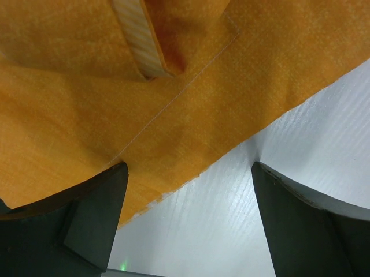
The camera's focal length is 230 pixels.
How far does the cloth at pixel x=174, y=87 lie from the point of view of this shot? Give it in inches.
Approximately 5 in.
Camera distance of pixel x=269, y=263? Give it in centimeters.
It's about 22 cm away.
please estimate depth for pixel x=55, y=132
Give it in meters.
Pixel x=55, y=132 sits about 0.14 m away.
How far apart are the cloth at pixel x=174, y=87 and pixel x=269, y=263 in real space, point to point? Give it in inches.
Straight line: 8 in.
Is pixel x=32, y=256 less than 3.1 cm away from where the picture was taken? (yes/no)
no
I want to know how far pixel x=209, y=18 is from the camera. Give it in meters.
About 0.09 m from the camera.
